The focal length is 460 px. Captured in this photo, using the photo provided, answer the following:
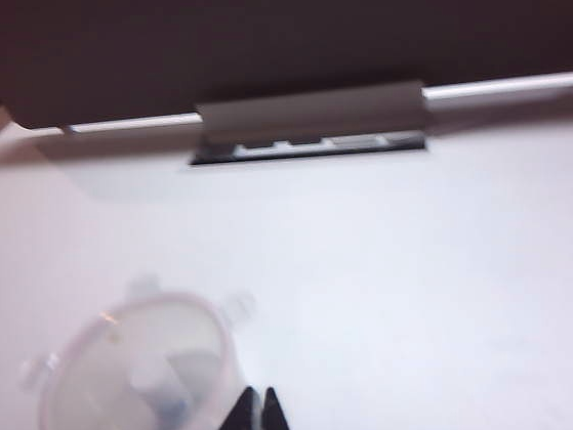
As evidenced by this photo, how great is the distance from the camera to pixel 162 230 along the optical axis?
0.646 meters

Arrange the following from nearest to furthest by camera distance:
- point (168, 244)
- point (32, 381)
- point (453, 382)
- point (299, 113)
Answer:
point (453, 382)
point (32, 381)
point (168, 244)
point (299, 113)

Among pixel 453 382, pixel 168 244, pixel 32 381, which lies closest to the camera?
pixel 453 382

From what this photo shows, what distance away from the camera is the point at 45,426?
36.4 cm

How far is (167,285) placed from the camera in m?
0.564

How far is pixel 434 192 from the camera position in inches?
22.61

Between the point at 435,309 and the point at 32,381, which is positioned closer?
the point at 435,309

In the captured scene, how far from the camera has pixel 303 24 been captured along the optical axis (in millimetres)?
666

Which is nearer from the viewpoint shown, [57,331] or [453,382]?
[453,382]

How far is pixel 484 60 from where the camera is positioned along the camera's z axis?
659 millimetres

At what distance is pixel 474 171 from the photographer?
1.924 feet

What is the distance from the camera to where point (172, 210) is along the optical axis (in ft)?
2.227

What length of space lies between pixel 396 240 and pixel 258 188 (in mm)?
225

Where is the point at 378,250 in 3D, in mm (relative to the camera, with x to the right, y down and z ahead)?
(105, 40, 525)

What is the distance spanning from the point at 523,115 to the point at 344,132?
0.254 meters

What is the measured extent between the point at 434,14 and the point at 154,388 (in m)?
0.572

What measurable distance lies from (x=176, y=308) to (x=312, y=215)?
219mm

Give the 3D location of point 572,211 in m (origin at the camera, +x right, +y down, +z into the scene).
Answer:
(0.311, -0.004, 0.500)

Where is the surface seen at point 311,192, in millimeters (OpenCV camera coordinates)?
(34, -30, 632)

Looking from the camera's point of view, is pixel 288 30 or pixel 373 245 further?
pixel 288 30

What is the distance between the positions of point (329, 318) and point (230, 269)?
0.146 metres

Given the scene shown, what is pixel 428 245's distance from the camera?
20.17 inches

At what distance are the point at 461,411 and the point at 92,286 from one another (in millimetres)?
447
